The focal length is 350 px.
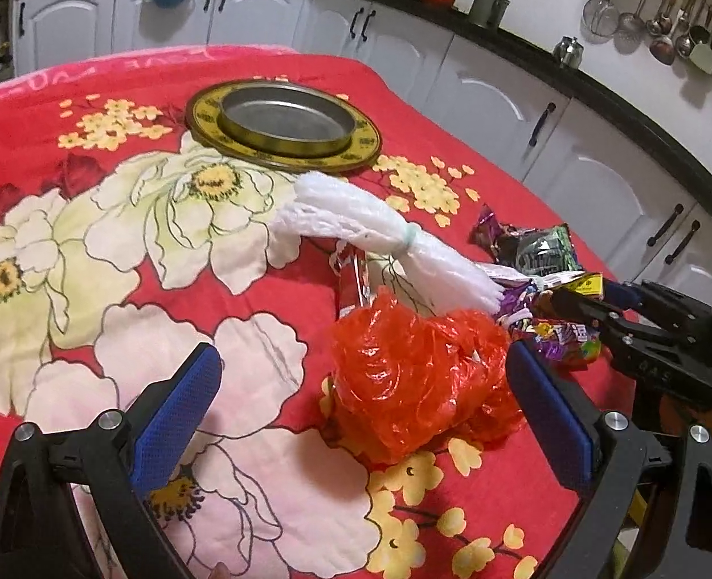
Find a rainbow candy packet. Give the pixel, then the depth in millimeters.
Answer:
(571, 346), 206 millimeters

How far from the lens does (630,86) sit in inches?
32.04

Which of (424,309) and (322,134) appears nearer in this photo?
(424,309)

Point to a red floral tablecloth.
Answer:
(18, 209)

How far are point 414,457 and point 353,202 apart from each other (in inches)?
5.39

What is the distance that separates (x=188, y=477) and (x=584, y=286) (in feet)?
0.85

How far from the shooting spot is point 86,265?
14.6cm

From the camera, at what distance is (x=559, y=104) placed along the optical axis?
0.65m

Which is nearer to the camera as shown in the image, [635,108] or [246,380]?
[246,380]

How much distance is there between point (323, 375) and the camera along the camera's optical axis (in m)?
0.17

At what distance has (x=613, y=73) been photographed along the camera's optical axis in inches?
32.98

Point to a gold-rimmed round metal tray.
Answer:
[286, 129]

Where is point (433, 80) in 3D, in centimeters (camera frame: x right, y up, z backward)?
(23.4, 61.8, -89.3)

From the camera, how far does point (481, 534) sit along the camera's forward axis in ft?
0.44

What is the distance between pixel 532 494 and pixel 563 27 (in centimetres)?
150.5

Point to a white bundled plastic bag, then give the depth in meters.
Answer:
[388,243], 0.189 meters

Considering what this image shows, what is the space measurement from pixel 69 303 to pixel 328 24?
1.44 metres

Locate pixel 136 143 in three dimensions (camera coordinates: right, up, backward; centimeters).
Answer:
(-17.5, 11.0, -22.0)

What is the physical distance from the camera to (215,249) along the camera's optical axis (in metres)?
0.19

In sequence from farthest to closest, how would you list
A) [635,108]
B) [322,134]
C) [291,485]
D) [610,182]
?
[635,108] → [610,182] → [322,134] → [291,485]

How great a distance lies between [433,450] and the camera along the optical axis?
0.517 ft
